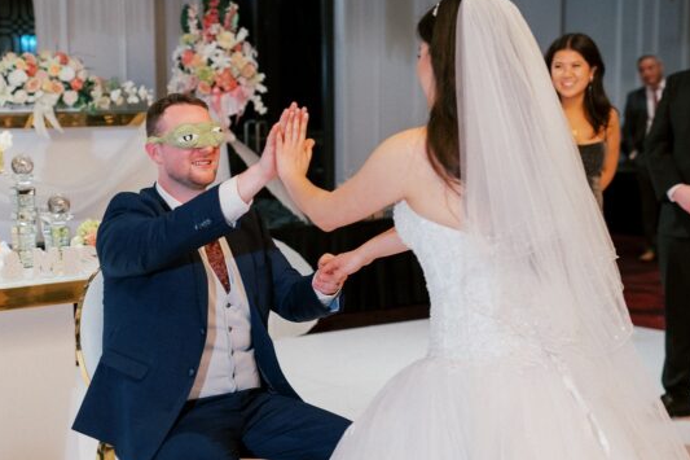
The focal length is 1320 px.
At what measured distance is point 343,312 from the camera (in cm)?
854

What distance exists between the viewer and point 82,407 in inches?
134

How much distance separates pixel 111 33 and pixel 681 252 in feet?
17.3

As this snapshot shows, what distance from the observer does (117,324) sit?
3.34 meters

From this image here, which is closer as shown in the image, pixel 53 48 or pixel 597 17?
pixel 53 48

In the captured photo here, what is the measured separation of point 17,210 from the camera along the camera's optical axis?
15.8 ft

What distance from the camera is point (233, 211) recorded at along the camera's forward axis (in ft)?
9.93

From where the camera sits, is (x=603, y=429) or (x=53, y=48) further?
(x=53, y=48)

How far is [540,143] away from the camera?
8.86 feet

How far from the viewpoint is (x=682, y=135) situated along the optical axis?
221 inches

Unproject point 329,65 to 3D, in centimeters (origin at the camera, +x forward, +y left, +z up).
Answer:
(1177, 14, 145)

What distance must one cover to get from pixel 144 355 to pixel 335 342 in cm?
442

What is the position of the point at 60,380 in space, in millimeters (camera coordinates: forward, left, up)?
(4859, 1060, -559)

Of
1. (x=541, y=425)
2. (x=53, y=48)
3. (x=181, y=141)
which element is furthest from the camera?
(x=53, y=48)

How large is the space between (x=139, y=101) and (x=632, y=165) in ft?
20.3

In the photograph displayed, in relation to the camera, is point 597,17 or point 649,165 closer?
point 649,165

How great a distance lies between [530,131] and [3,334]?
2.65m

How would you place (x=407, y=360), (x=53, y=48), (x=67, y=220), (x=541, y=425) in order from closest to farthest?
(x=541, y=425)
(x=67, y=220)
(x=407, y=360)
(x=53, y=48)

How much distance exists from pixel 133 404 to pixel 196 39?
4.42 metres

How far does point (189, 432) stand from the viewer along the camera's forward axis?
3257 mm

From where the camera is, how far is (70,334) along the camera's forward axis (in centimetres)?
489

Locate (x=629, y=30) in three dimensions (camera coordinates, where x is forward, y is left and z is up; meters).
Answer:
(13.28, -2.77, 1.95)

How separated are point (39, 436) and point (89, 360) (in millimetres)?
1484
